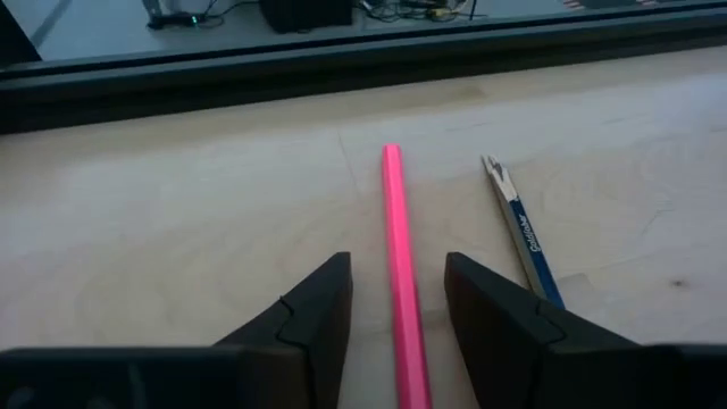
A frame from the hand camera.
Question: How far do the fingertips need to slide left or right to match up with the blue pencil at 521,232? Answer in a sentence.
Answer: It's 4.1 cm right.

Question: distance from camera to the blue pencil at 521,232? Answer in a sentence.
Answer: The depth is 12.2 cm.

